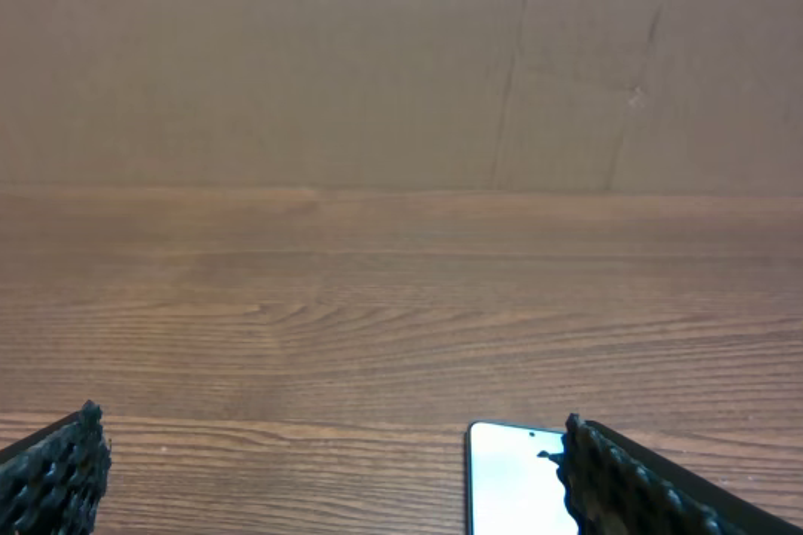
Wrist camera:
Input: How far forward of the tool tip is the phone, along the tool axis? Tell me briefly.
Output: 0.111 meters ahead.
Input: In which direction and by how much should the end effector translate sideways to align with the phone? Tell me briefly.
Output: About 0.095 meters right, I think.
